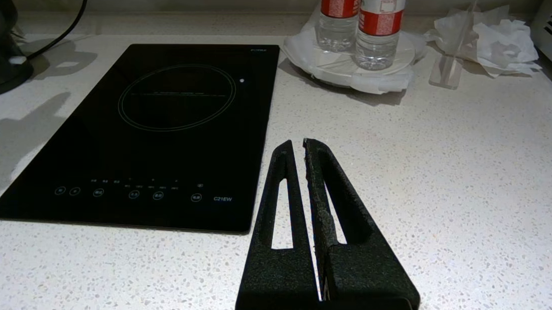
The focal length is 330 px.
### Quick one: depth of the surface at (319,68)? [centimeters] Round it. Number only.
52

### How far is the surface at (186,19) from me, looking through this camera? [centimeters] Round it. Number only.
69

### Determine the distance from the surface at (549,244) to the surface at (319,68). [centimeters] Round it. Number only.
37

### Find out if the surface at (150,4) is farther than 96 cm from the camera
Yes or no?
no

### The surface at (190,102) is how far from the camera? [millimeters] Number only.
515

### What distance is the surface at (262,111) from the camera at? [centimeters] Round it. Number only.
49

